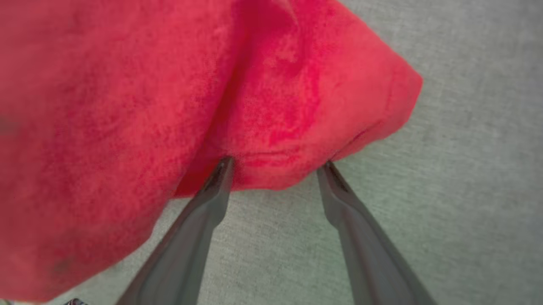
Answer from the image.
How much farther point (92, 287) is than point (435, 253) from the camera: 4 cm.
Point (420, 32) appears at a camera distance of 10 cm.
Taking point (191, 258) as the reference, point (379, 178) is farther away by 4 cm.
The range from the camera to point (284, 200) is 11 cm.
